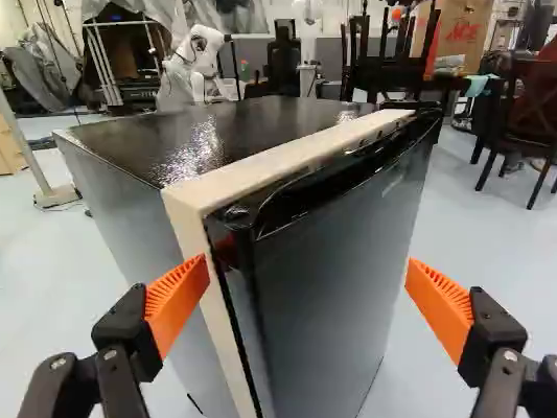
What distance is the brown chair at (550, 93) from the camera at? It's roughly 1303 millimeters from the lens.
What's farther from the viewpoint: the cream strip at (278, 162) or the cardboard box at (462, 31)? Farther: the cardboard box
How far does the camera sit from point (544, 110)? 1380 millimeters.
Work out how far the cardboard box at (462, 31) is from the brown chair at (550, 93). Somewhere around 1040 millimeters.
